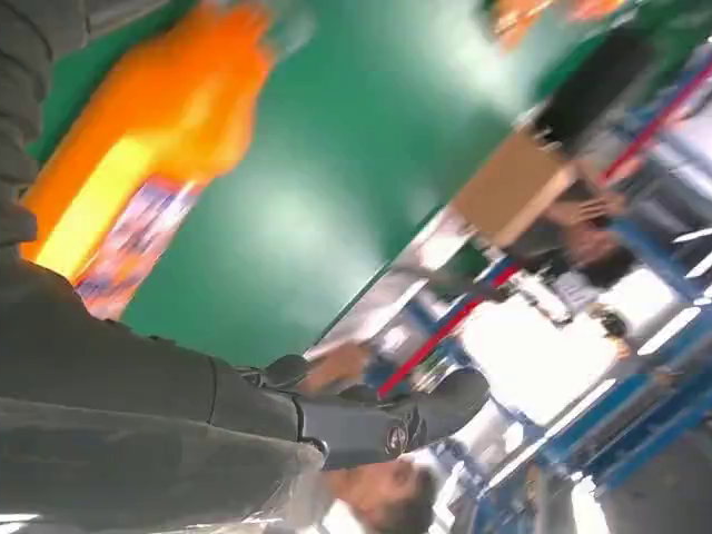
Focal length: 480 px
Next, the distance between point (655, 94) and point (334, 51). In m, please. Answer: 3.214 metres.
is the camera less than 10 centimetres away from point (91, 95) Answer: No.
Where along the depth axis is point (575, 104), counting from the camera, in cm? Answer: 93.3 centimetres.
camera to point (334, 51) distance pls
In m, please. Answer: 0.370 metres.
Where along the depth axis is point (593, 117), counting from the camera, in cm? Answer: 92.5 centimetres.
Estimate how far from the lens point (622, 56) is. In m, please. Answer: 0.886 metres.
